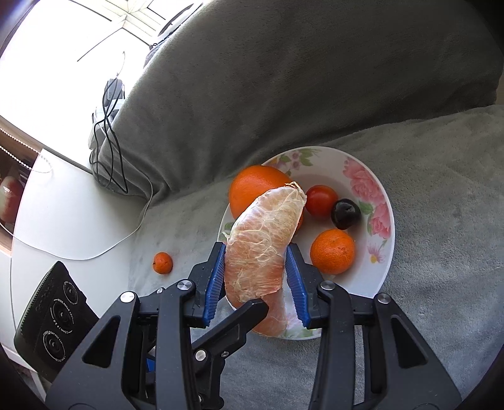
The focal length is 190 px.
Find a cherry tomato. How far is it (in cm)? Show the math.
Pixel: (321, 200)
Endpoints: (312, 216), (326, 185)
Span in pixels = √((326 − 312)² + (216 − 185)²) = 34 px
Physical span ≈ 2.9 cm
Depth = focal length × physical span ÷ span in pixels = 190 × 2.9 ÷ 34 = 16.2 cm
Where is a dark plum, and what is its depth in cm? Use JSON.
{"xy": [345, 213], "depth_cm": 14.0}
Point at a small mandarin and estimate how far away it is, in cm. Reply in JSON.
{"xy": [163, 262], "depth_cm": 30.4}
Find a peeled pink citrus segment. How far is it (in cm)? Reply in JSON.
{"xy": [255, 252], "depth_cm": 11.6}
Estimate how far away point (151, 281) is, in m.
0.35
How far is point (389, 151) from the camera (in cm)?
15.4
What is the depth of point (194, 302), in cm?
7.1
